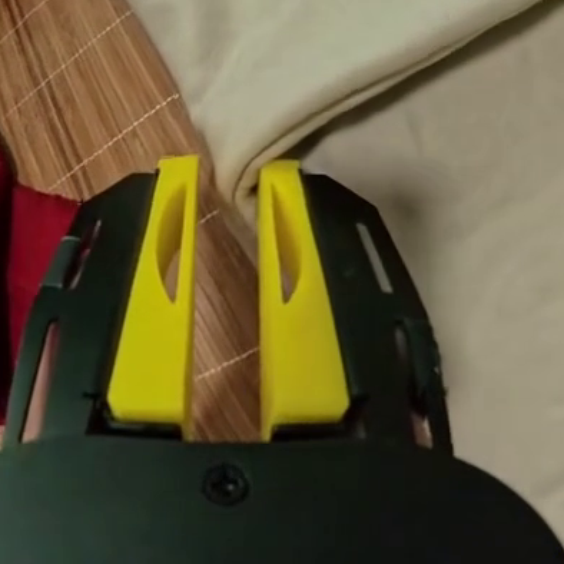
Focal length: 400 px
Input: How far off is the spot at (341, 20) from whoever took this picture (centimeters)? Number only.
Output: 18.4
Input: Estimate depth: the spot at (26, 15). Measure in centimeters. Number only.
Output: 24.7
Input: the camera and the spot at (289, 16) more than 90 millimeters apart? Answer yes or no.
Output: yes
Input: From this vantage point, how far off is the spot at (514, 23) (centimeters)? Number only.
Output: 18.4
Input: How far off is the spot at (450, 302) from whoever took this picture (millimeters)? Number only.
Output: 219
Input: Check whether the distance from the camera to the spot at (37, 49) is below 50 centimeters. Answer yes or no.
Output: yes
